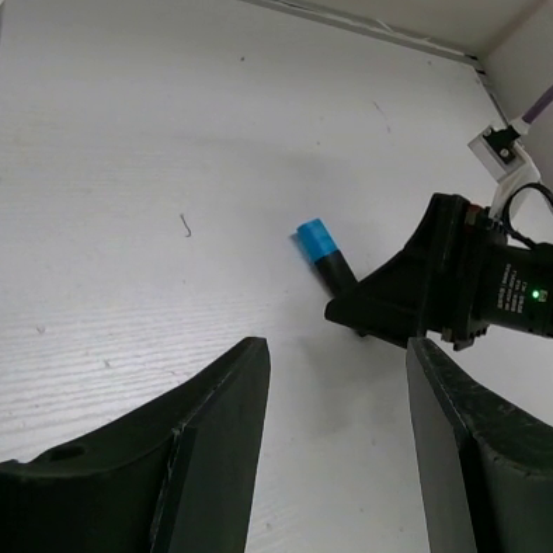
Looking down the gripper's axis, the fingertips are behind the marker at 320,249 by 9 in.
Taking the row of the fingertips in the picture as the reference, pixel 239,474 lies below it.
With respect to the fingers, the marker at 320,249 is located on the left.
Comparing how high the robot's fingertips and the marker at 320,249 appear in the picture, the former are lower.
